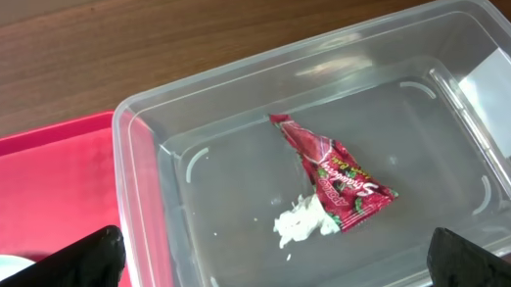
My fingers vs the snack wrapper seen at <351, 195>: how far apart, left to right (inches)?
right 2
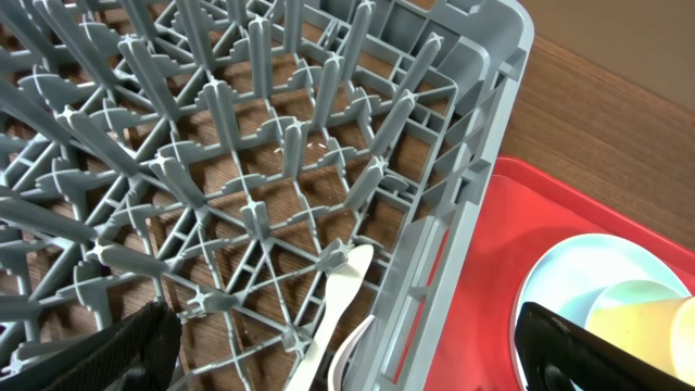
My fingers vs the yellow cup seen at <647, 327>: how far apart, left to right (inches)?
right 8
